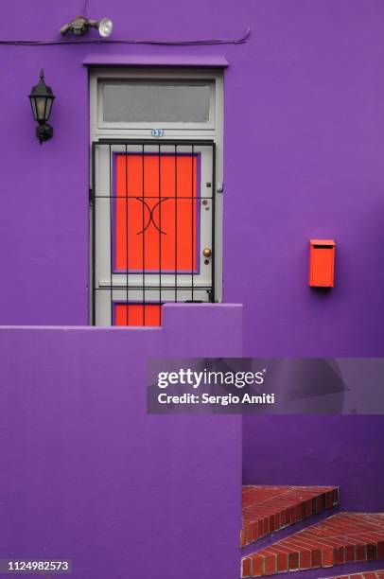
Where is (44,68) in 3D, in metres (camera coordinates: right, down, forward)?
(-1.04, -1.56, 6.50)

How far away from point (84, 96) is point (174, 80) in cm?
67

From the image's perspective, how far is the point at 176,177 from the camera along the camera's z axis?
675cm

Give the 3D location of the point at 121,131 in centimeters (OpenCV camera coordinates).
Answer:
(-51, -114, 670)

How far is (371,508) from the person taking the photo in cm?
662

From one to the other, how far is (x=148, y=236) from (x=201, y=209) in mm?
444

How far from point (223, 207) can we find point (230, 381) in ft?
5.25

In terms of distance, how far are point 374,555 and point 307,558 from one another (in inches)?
18.7

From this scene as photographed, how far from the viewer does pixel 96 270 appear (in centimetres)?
672

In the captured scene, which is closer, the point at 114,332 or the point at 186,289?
the point at 114,332

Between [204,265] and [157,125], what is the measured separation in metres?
1.07

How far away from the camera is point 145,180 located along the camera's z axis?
266 inches

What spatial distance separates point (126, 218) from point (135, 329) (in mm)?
1600

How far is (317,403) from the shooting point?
20.6ft

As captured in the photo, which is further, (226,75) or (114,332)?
(226,75)

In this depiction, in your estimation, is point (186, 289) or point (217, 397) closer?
point (217, 397)

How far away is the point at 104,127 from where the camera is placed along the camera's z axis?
21.9 ft

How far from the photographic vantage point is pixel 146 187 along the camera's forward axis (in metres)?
6.75

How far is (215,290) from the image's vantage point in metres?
6.73

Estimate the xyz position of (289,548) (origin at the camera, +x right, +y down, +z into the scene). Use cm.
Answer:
(61, 160, 571)

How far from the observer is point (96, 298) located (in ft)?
22.0
